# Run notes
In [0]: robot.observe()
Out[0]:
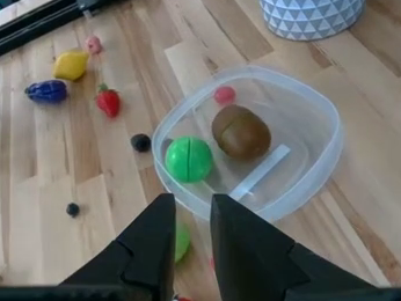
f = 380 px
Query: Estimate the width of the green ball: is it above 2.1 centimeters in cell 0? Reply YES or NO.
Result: YES
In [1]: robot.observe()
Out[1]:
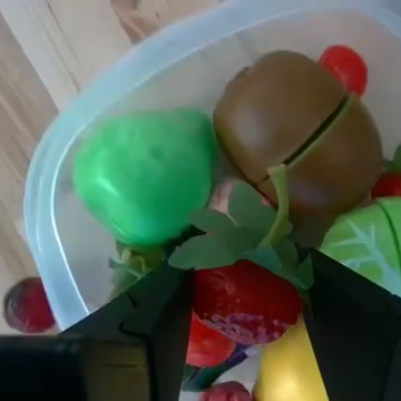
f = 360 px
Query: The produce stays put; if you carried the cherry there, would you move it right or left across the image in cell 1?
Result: right
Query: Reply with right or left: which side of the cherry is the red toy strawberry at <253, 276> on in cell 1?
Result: right
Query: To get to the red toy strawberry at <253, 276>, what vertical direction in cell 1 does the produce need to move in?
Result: down
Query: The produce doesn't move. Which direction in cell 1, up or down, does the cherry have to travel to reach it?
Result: up
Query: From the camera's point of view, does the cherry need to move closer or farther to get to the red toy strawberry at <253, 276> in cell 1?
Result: closer
